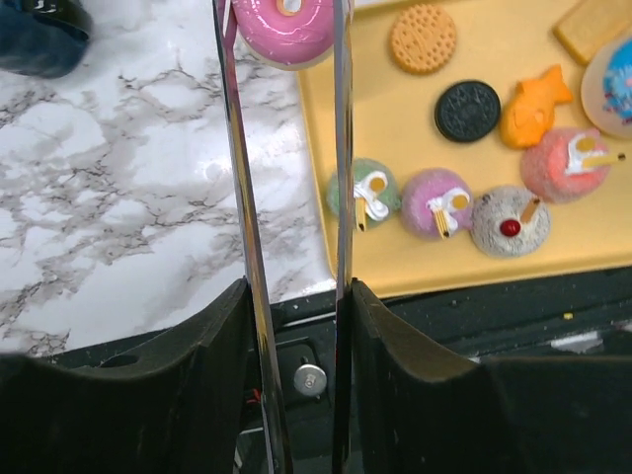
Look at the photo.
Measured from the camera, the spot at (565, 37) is 27.3 centimetres away.
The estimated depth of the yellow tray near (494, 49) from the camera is 28.6 centimetres.
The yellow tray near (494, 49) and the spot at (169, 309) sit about 34.4 centimetres from each other.
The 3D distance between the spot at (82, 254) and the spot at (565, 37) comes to 43.1 centimetres.
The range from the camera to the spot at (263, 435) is 35.9 centimetres.
